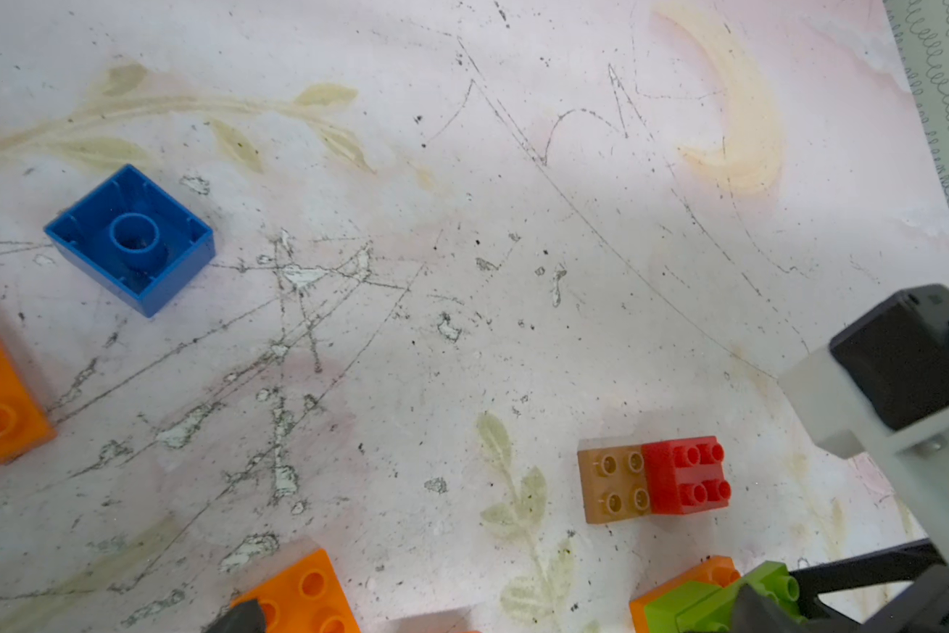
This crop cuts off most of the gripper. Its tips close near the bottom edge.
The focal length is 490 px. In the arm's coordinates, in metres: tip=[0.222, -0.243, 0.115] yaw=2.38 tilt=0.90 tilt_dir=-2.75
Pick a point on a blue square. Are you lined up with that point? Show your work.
Blue square: at (127, 232)
Spot straight below the gripper: (377, 582)
Offset right in the picture ≈ -0.094 m
Offset up in the picture ≈ 0.103 m
Picture right, in the arm's axes = (cos(yaw), sin(yaw)) = (cos(2.38), sin(2.38)) = (-0.724, 0.690)
Picture up, in the arm's axes = (-sin(yaw), cos(yaw)) = (-0.690, -0.724)
Move = offset right * picture right + offset up * picture up = -0.094 * (-0.724, 0.690) + 0.103 * (-0.690, -0.724) = (-0.003, -0.139) m
Goal = tip + move = (0.222, -0.243) + (-0.003, -0.139) = (0.219, -0.382) m
Length of the move = sqrt((-0.003)^2 + (-0.139)^2) = 0.139 m
Lined up (within 0.02 m)? 0.139 >= 0.02, so no
